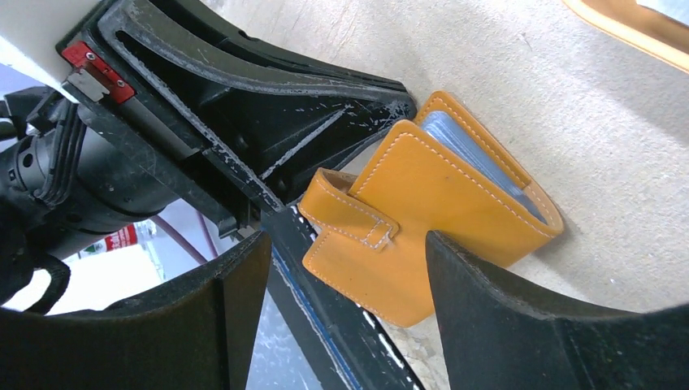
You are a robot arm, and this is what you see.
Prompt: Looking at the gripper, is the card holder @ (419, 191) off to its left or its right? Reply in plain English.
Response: Pretty sure it's right.

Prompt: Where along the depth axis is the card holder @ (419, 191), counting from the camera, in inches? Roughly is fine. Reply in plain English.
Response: Approximately 5 in.

